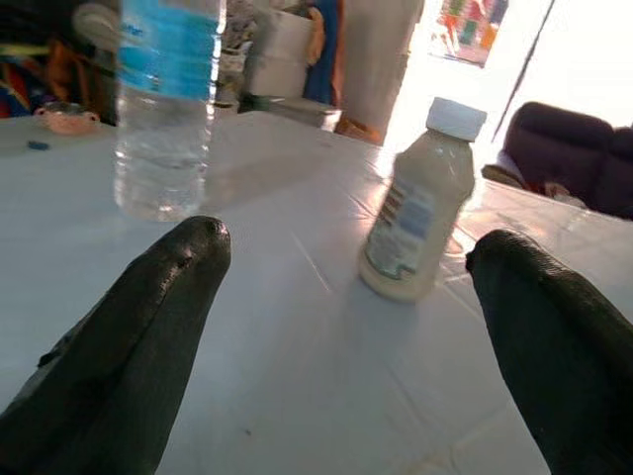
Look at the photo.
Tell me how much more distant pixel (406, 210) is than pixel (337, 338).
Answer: Close to 4.0 centimetres.
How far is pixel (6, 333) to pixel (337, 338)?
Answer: roughly 15.4 centimetres
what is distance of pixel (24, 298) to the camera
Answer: I'd estimate 19.2 centimetres.
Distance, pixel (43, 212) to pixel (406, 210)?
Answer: Roughly 24.0 centimetres.
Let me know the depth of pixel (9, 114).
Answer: Around 129.6 centimetres.
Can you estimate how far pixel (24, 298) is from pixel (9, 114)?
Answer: Roughly 145.8 centimetres in a straight line.
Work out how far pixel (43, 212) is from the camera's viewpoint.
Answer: That's 26.4 centimetres.
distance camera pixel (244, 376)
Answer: Close to 18.2 centimetres.
